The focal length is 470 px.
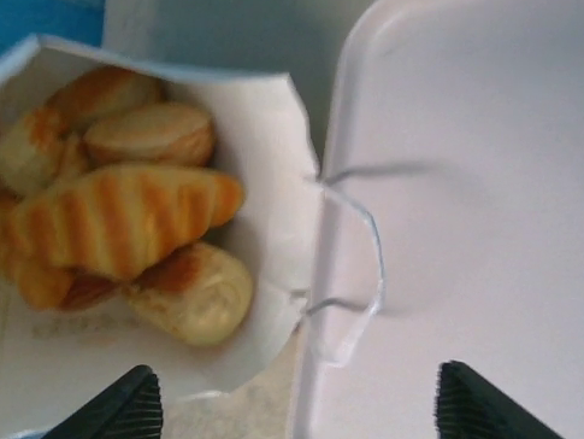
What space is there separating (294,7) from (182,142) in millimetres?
116

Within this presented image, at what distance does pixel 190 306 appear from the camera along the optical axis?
0.289 meters

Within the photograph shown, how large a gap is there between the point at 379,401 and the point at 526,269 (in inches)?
3.90

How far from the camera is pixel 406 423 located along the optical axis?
221 millimetres

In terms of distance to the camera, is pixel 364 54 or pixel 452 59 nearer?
pixel 452 59

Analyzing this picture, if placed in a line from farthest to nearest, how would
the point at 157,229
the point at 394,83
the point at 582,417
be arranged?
the point at 157,229, the point at 394,83, the point at 582,417

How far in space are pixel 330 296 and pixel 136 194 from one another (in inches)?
5.31

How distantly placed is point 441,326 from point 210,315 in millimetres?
139

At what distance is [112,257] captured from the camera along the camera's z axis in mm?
293

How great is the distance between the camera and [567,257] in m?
0.173

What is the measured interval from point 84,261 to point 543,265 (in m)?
0.254

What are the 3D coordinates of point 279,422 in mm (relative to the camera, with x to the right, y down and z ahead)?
(-8, 128, 295)

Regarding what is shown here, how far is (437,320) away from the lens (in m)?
0.212

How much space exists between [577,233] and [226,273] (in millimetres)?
194

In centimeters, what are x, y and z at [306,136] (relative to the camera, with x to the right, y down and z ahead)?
(0.8, -4.6, 26.5)

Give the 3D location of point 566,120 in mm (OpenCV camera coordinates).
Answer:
(103, -37, 176)

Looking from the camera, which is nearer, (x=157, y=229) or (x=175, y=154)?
(x=157, y=229)

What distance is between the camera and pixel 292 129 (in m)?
0.270

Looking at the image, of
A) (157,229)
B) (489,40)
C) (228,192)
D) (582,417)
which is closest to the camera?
(582,417)

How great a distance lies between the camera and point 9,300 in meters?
0.327

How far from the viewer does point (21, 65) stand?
18.8 centimetres

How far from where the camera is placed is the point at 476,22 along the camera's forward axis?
20.6 centimetres

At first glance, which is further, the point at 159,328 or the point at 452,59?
the point at 159,328
